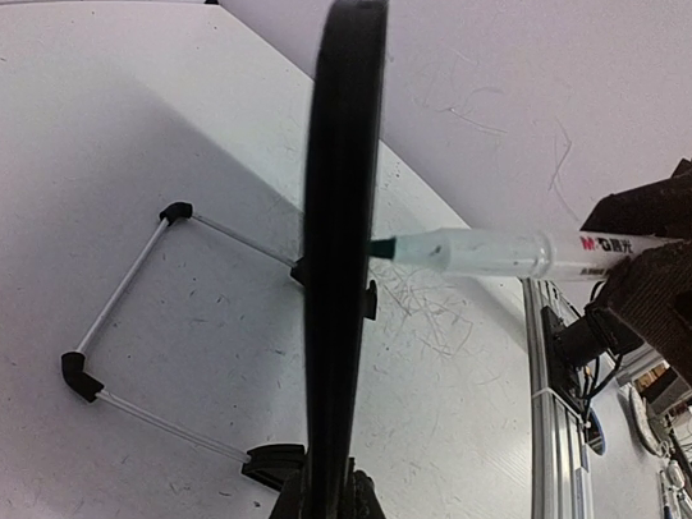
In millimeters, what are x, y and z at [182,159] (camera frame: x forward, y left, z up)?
(328, 132, 81)

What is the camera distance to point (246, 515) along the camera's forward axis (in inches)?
7.32

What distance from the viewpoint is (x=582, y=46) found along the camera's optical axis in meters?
0.54

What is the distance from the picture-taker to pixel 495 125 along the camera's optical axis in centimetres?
64.0

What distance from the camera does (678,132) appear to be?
542mm

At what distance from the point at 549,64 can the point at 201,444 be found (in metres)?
0.66

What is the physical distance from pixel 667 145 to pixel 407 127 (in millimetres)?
439

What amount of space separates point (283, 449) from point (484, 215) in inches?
23.02

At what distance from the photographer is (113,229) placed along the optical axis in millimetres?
242

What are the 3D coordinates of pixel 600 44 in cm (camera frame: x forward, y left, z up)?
(53.1, -39.0, 32.7)

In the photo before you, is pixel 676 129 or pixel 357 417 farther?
pixel 676 129

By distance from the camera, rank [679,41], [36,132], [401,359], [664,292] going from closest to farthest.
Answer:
1. [664,292]
2. [36,132]
3. [401,359]
4. [679,41]

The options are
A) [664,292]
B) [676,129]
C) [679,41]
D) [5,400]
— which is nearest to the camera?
[664,292]

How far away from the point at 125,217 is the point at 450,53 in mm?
553

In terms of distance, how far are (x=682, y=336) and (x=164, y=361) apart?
0.22 metres

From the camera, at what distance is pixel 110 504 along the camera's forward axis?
148 millimetres

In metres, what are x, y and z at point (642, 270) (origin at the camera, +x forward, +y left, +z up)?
(0.073, -0.059, -0.002)

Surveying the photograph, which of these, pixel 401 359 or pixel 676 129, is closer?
pixel 401 359

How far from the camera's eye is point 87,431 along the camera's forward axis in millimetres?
162

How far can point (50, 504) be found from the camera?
13.0cm

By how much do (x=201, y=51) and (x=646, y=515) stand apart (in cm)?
90.6

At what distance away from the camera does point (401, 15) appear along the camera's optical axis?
0.61m

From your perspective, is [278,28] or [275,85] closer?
[275,85]
